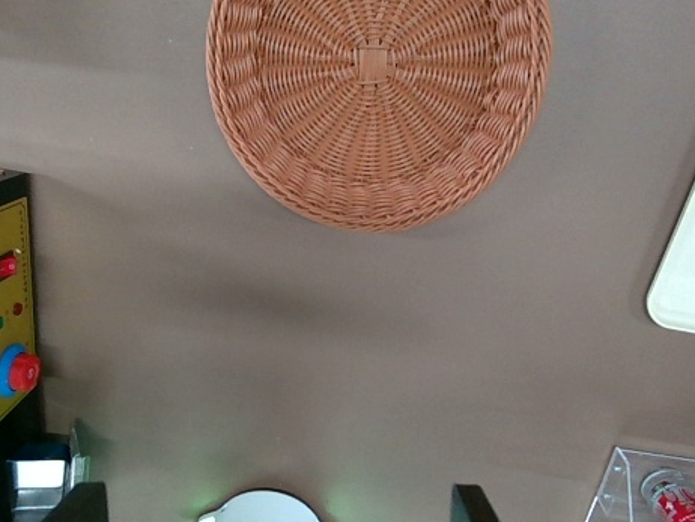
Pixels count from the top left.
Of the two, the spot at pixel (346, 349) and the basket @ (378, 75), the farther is the spot at pixel (346, 349).
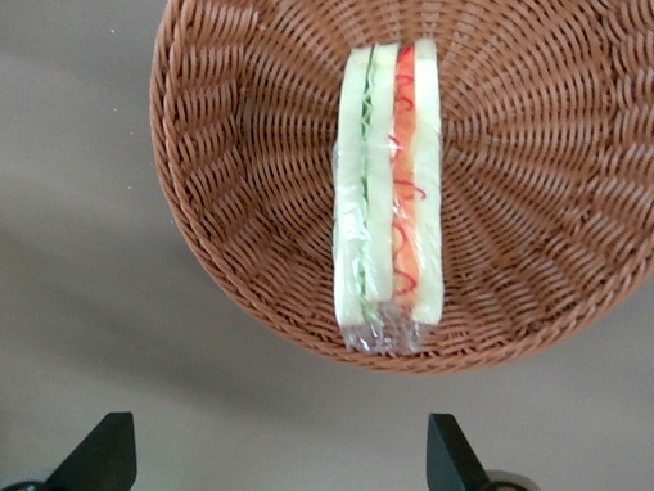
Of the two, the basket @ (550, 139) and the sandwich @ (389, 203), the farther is the basket.
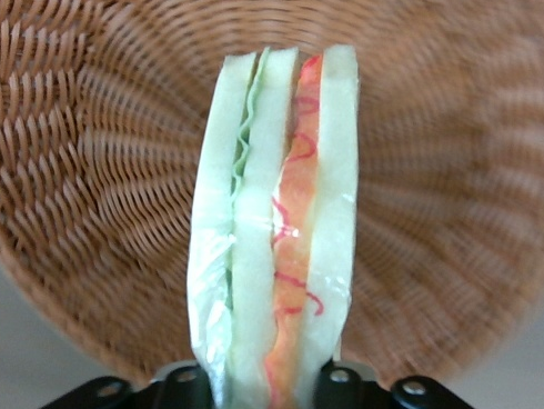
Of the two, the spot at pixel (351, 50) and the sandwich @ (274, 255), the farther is the spot at pixel (351, 50).
